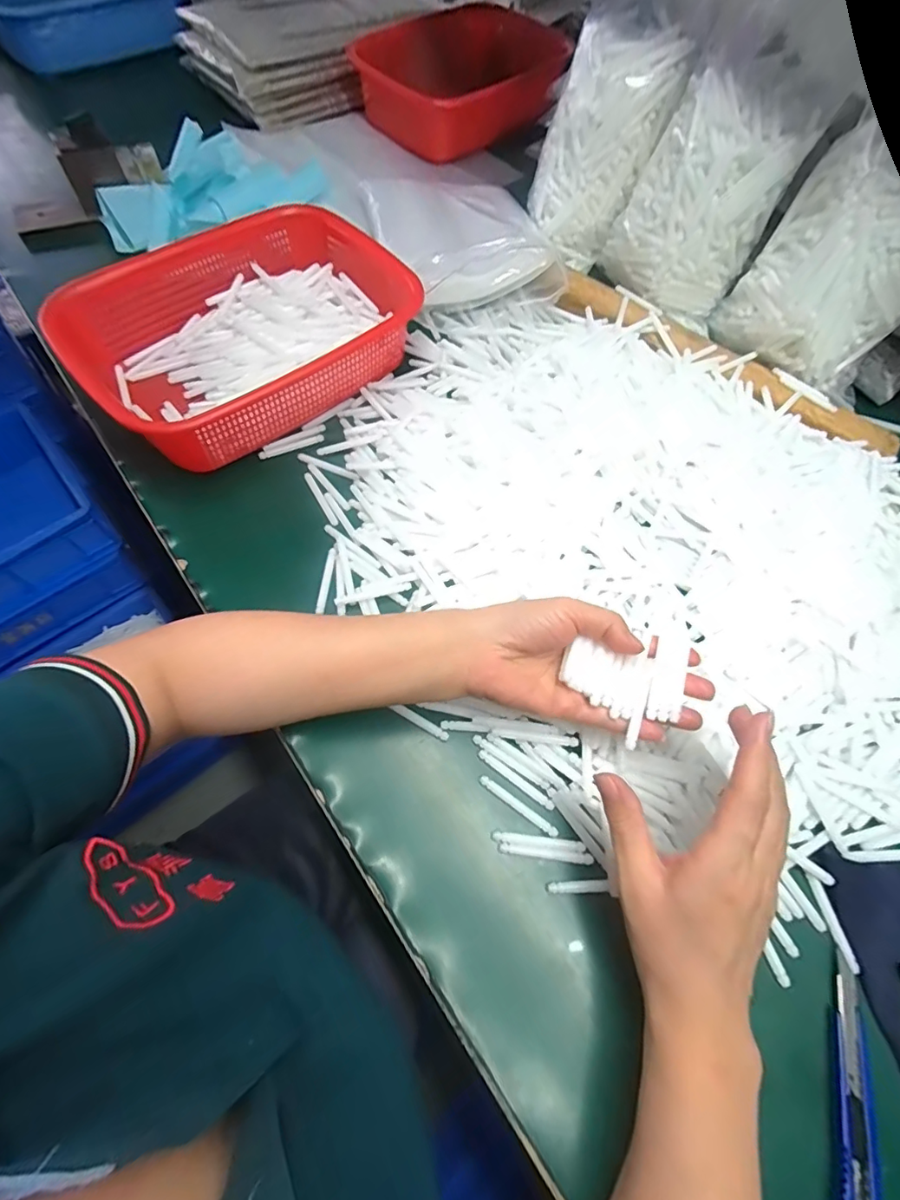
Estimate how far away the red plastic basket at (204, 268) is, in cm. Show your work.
Edges: (93, 400), (392, 253)
True size: about 30.2 cm
Apparent size = sqrt((392 - 93)^2 + (400 - 253)^2) = 333 px
Focal length: about 510 px
Distance from the camera = focal length * true size / apparent size = 510 * 30.2 / 333 = 46.3 cm
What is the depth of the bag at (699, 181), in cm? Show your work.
Edges: (784, 39), (635, 292)
True size: about 27.5 cm
Apparent size = sqrt((784 - 635)^2 + (292 - 39)^2) = 294 px
Distance from the camera = focal length * true size / apparent size = 510 * 27.5 / 294 = 47.7 cm
